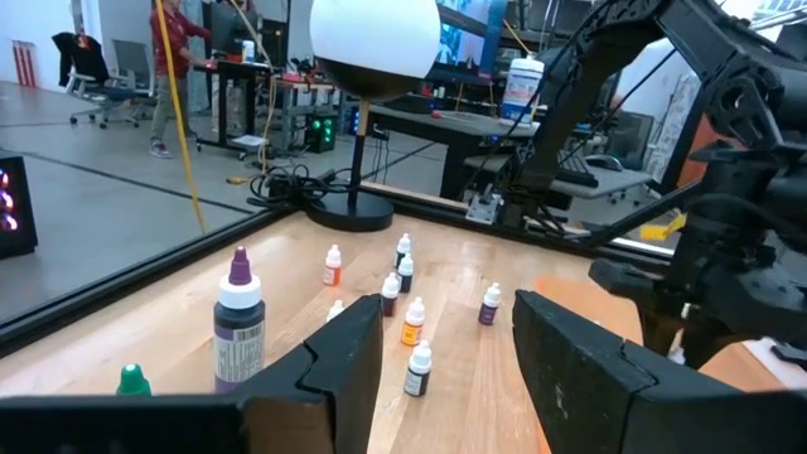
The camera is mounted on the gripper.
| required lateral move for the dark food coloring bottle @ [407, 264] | left |
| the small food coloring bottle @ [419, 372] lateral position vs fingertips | 1 mm left |
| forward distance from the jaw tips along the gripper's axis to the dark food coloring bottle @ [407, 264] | 356 mm |
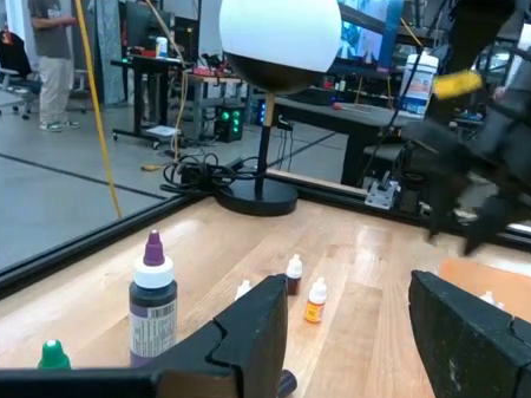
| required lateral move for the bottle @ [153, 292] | left |
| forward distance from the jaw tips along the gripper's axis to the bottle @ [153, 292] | 144 mm |
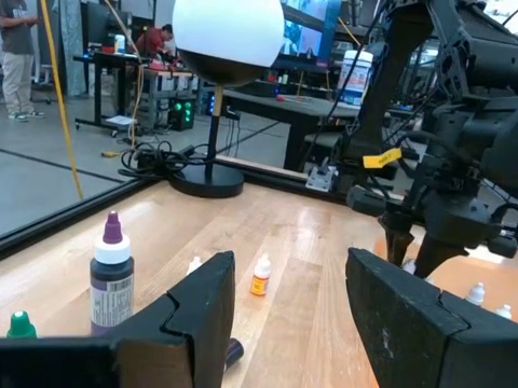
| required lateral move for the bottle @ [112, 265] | left |
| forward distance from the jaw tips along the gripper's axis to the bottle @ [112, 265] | 144 mm |
